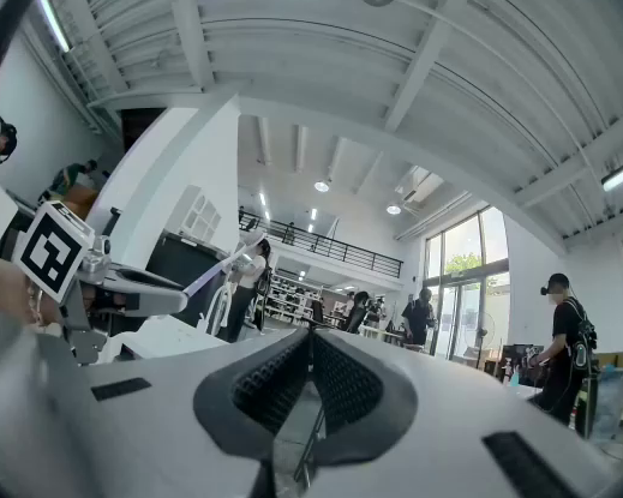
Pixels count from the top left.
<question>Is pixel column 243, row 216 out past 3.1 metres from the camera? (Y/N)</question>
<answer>Y</answer>
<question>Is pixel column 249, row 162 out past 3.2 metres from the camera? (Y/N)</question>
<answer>Y</answer>
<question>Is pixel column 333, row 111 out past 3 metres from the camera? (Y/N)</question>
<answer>N</answer>
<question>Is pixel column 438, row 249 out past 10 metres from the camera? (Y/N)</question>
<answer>N</answer>
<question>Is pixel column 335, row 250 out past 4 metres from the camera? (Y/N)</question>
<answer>Y</answer>
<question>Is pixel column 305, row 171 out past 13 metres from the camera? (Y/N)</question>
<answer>N</answer>
